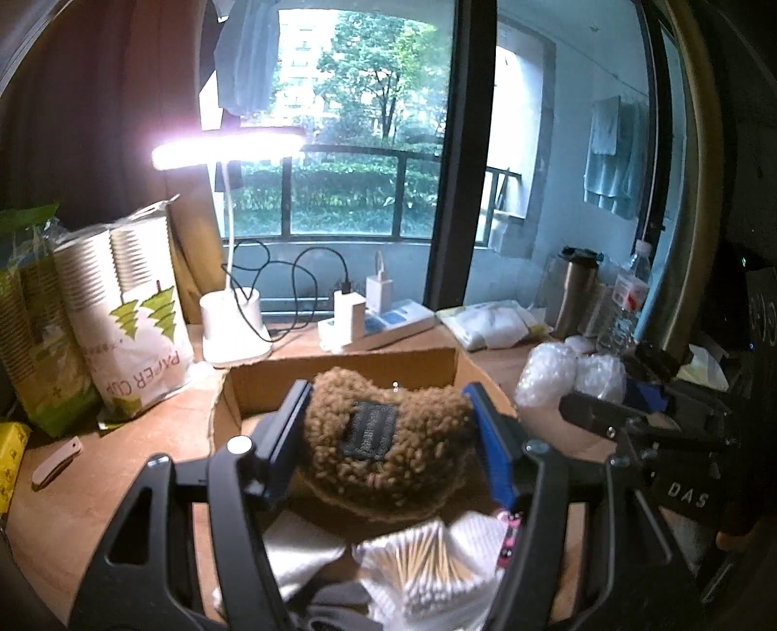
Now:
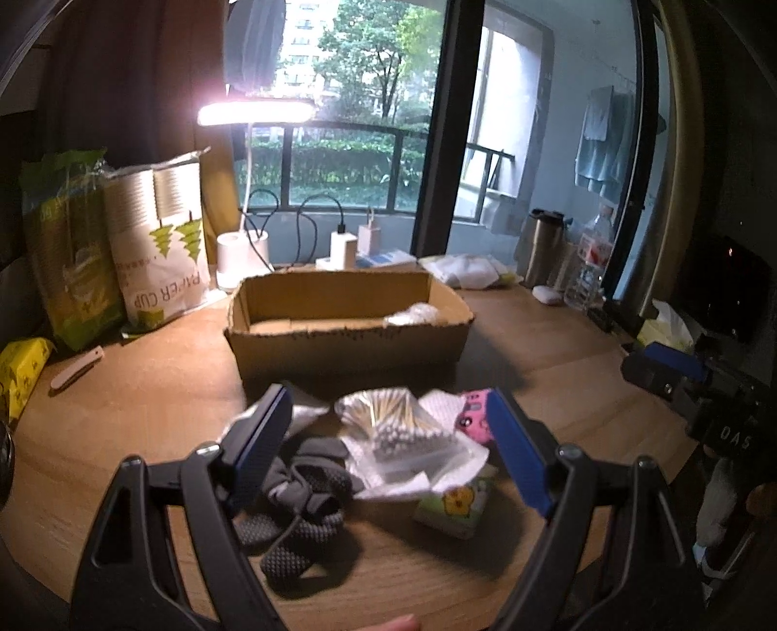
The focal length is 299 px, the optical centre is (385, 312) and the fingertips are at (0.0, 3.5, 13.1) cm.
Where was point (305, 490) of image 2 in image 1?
out of view
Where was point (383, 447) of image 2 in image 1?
[415, 610]
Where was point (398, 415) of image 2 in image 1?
[431, 566]
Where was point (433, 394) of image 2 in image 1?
[468, 519]
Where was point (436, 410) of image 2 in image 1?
[474, 543]
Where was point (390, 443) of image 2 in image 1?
[423, 605]
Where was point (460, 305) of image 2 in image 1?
[494, 391]
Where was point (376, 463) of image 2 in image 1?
[407, 624]
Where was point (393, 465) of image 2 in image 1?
[426, 624]
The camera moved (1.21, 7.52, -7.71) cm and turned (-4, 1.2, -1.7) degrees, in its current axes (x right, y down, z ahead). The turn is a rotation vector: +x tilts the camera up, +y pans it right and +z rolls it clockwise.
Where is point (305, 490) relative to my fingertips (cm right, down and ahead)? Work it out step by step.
Same point in image 1: out of view, so can't triangulate
Depth ≈ 17.1 cm
Right of the camera ≈ -5.4 cm
Down from the camera ≈ 12.1 cm
Offset = (right, down, depth) − fingertips = (-5.4, 12.1, 17.1) − (0.0, 3.5, 13.1) = (-5.4, 8.6, 4.0) cm
Between the fingers? no
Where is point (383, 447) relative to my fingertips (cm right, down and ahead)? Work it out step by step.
Same point in image 1: (415, 610)
Lens distortion: too large to triangulate
Depth ≈ 20.1 cm
Right of the camera ≈ -0.1 cm
Down from the camera ≈ 9.8 cm
Offset = (right, down, depth) − fingertips = (-0.1, 9.8, 20.1) − (0.0, 3.5, 13.1) = (-0.1, 6.3, 7.0) cm
Between the fingers? no
